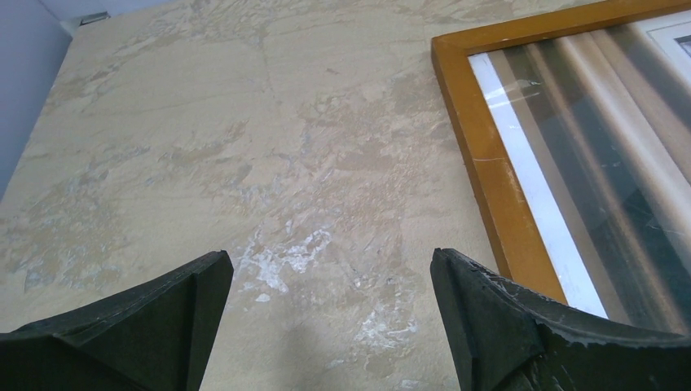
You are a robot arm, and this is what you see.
Q1. Tell me how far into the scene point (29, 248) sits, measured from the camera. (in inches)
A1. 9.8

Q2. Could you estimate how far point (201, 77) is from the camera in inches?
A2. 12.3

Q3. the camera and point (301, 77) less than 5.5 inches apart? (Y/N)
A3. N

Q4. Depth reading at point (277, 160) in inches?
A4. 9.7

Q5. Check if point (259, 343) is closer to camera than point (197, 44). (Y/N)
A5. Y

Q6. What depth would a depth sensor at the camera report for point (369, 365) in inches?
A6. 6.7

Q7. Please estimate how far point (29, 248) lies from point (259, 343). (in inches)
A7. 7.7

